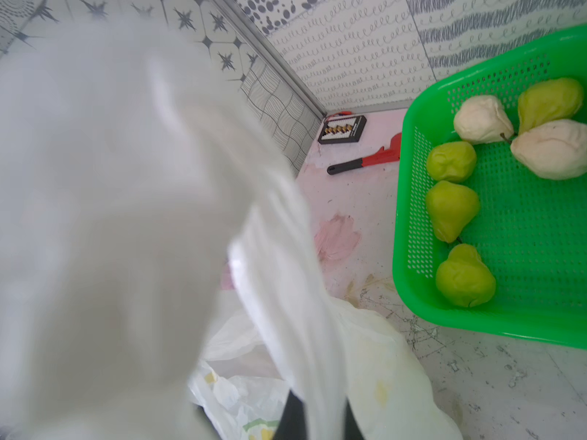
I need to line up with the green pear at (466, 283). How far sideways?
Right by 19.5cm.

how far ahead along the gripper direction is the green pear at (466, 283)
Approximately 18.5cm.

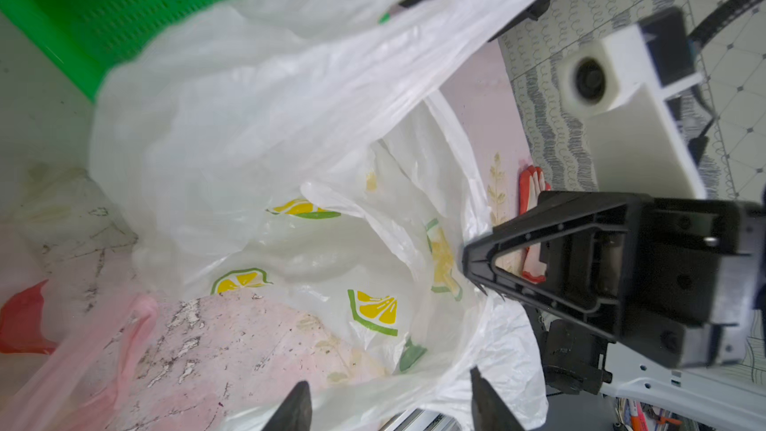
I need to line up with the basket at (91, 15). How far sideways?
Left by 25.8cm.

how far ahead along the gripper direction is the basket
Approximately 24.4cm.

